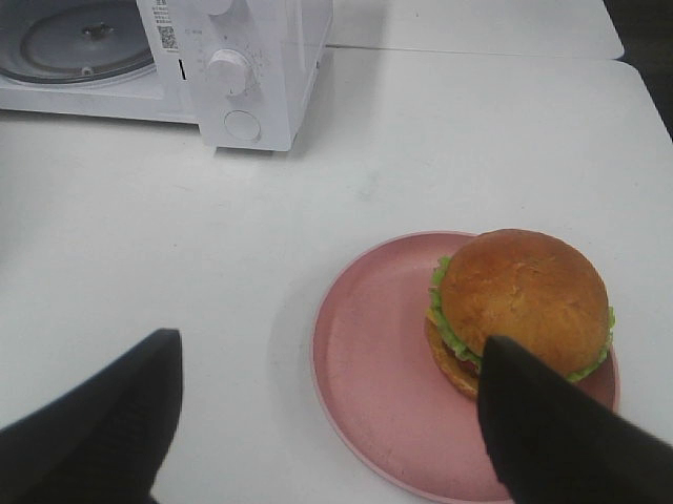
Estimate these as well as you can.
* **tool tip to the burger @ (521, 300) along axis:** 17 centimetres
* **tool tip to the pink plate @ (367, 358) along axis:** 23 centimetres
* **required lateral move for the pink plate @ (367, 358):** right
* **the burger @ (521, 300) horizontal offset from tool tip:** right: 11 centimetres
